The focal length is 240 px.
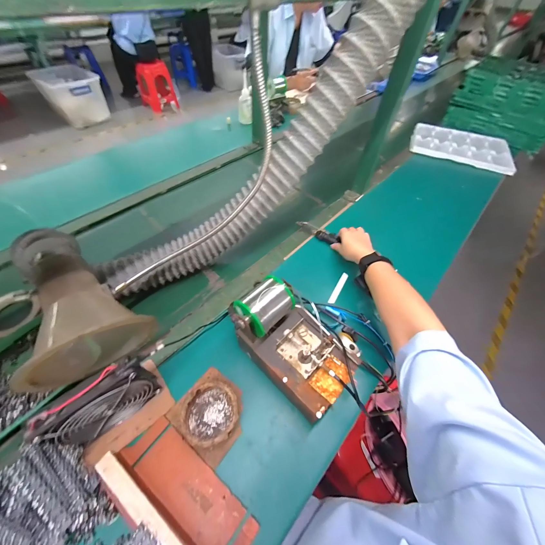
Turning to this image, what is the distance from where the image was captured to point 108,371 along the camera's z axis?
0.979 feet

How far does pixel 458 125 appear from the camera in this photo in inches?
45.12

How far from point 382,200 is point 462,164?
41.6cm

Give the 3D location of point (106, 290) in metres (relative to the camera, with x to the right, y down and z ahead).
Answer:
(-0.276, 0.030, 0.395)

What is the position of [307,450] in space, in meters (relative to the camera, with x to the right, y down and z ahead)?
(0.054, 0.272, 0.364)

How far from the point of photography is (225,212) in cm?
50.0

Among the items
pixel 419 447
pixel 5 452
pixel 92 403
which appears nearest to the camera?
pixel 419 447

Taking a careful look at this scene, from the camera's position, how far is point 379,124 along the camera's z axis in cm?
60.7

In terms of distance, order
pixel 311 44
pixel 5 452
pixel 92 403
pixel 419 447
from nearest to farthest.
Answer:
pixel 419 447
pixel 92 403
pixel 5 452
pixel 311 44

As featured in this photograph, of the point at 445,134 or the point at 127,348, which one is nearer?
the point at 127,348

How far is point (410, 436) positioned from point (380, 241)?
65.5 centimetres

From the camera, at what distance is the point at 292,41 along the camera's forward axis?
1.365 metres

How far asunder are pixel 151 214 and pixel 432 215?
0.820 metres

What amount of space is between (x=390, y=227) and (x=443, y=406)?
65.7cm

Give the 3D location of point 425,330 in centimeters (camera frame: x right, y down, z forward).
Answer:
(21.0, 7.9, 32.5)

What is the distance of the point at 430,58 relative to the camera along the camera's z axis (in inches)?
74.02

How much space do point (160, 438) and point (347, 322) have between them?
1.221 ft

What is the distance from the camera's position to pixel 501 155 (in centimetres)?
91.3

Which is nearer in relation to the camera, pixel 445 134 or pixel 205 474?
pixel 205 474

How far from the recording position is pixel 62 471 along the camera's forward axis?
1.042ft

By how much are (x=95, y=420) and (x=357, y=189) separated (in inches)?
32.15

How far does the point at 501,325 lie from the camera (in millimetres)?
1363

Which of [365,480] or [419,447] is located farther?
[365,480]
